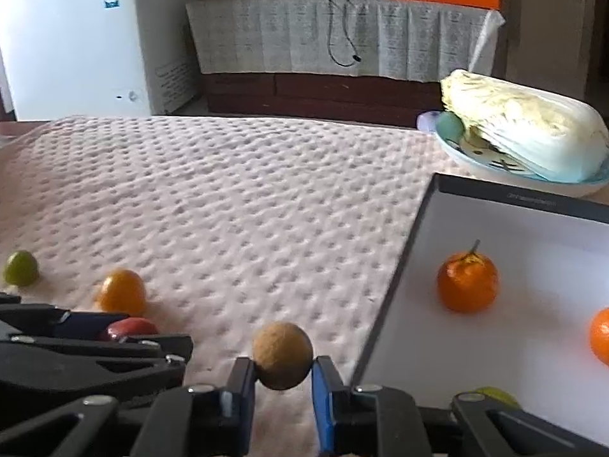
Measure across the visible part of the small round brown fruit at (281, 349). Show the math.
Real size ≈ 2.2 cm
Edges: (273, 322), (292, 388)
Size in the image = √((292 − 273)² + (388 − 322)²) = 69 px
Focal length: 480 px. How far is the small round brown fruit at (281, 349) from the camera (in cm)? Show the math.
Distance from the camera = focal length × real size / size in the image = 480 × 2.2 / 69 = 15.3 cm
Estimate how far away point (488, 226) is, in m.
0.345
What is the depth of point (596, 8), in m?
1.519
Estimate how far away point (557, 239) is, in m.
0.329
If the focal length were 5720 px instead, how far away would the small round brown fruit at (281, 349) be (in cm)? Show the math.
Distance from the camera = focal length × real size / size in the image = 5720 × 2.2 / 69 = 182.4 cm
